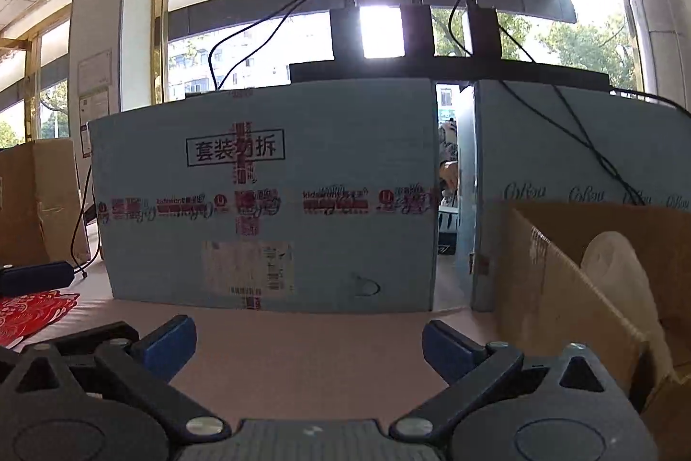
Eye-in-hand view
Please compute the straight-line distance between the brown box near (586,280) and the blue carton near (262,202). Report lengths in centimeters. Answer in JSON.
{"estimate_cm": 35}
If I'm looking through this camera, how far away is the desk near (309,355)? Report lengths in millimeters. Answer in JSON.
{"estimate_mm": 356}
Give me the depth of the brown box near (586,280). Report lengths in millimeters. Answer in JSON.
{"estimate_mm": 143}
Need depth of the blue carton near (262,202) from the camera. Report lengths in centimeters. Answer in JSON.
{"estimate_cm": 43}
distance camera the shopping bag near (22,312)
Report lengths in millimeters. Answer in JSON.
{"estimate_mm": 429}
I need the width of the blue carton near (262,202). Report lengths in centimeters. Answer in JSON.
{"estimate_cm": 27}
